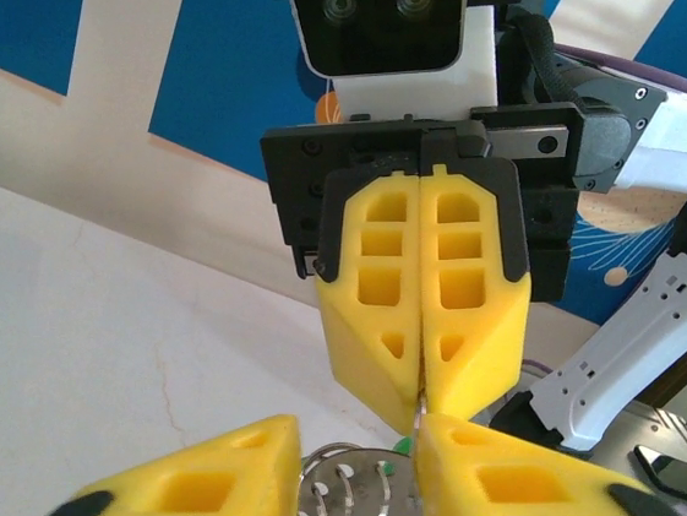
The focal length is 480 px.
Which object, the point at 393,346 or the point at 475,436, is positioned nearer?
the point at 475,436

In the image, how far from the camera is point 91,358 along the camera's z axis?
480 millimetres

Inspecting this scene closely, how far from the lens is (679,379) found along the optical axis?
0.958m

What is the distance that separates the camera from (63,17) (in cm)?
59.7

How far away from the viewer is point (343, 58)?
12.7 cm

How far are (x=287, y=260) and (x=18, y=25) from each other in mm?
458

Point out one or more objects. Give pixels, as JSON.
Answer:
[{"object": "metal strainer", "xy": [353, 500]}]

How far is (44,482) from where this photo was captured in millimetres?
370

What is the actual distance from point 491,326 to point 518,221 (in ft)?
0.096

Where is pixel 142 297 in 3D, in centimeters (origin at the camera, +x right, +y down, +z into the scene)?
(-24.1, 4.7, 57.9)

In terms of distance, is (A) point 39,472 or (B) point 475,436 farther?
(A) point 39,472

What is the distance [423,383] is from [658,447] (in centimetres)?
90.9

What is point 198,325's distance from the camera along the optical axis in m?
0.582

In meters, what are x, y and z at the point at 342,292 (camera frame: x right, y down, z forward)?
(0.000, 0.008, 0.112)

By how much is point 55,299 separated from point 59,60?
12.61 inches

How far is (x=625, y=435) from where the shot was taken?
780 mm

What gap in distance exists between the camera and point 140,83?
24.89 inches

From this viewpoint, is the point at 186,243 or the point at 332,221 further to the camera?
the point at 186,243
